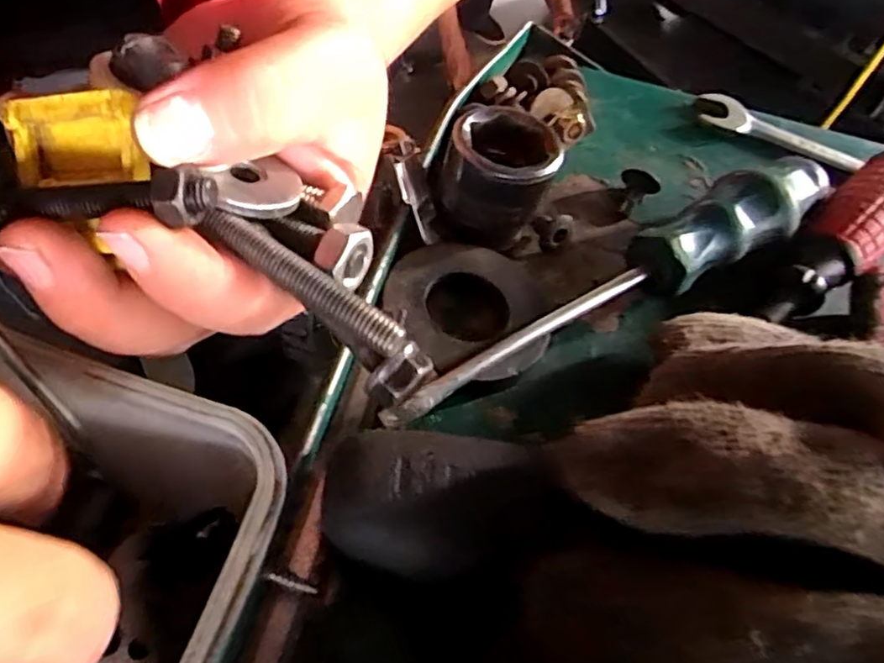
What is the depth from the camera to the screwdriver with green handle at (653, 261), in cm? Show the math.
Edge pixels: (383, 410), (828, 176)
Real span across the line of sight ≈ 14.8 cm
Span in pixels = √((828 − 383)² + (410 − 176)²) = 503 px
Focal length ≈ 640 px
Depth = focal length × real span ÷ span in pixels = 640 × 14.8 ÷ 503 = 18.8 cm
